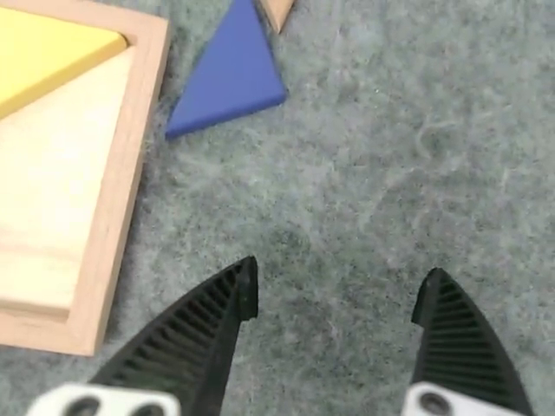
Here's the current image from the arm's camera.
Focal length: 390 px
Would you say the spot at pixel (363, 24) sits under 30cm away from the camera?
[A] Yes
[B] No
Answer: [A] Yes
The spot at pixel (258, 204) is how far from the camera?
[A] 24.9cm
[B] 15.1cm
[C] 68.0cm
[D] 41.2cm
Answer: [B] 15.1cm
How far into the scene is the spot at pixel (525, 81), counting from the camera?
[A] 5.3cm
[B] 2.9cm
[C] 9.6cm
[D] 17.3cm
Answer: [D] 17.3cm
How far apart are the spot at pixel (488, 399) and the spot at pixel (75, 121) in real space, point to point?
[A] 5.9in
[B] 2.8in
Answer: [A] 5.9in
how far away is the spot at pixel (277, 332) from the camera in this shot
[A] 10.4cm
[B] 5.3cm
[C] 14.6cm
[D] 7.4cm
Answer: [C] 14.6cm
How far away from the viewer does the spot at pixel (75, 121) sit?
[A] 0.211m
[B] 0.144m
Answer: [B] 0.144m
